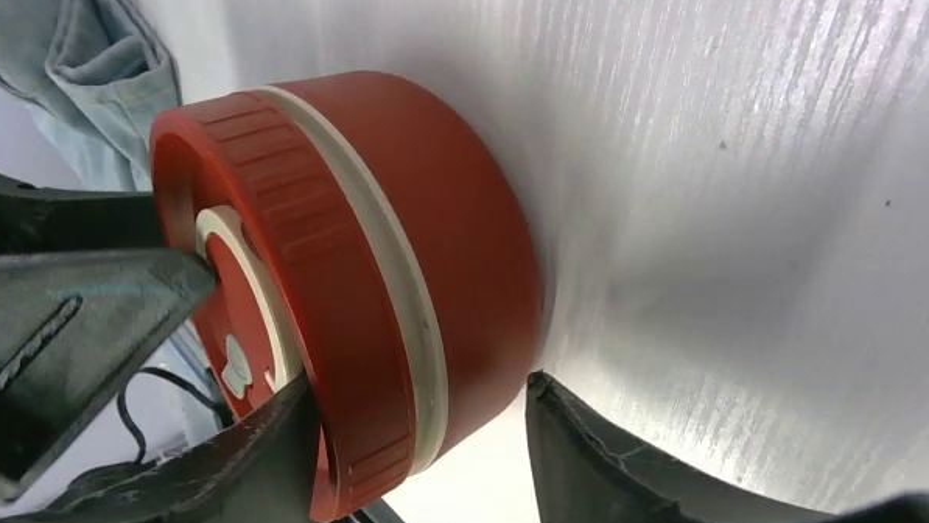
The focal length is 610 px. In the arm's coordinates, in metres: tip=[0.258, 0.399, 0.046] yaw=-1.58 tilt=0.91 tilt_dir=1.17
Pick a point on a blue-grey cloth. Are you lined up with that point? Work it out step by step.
Blue-grey cloth: at (42, 25)
Where the gripper would land if lowered vertically: (524, 325)
Offset right in the picture ≈ -0.288 m
Offset up in the picture ≈ 0.048 m
Picture right, in the arm's axes = (cos(yaw), sin(yaw)) = (cos(-1.58), sin(-1.58)) = (-0.009, -1.000)
Picture up, in the arm's axes = (-sin(yaw), cos(yaw)) = (1.000, -0.009)
Move = offset right × picture right + offset up × picture up = -0.288 × (-0.009, -1.000) + 0.048 × (1.000, -0.009) = (0.051, 0.288) m
Target = tip + move = (0.258, 0.399) + (0.051, 0.288) = (0.309, 0.687) m
Length of the move = √(0.051² + 0.288²) = 0.292 m
Lined up (within 0.02 m)? 0.292 ≥ 0.02, so no
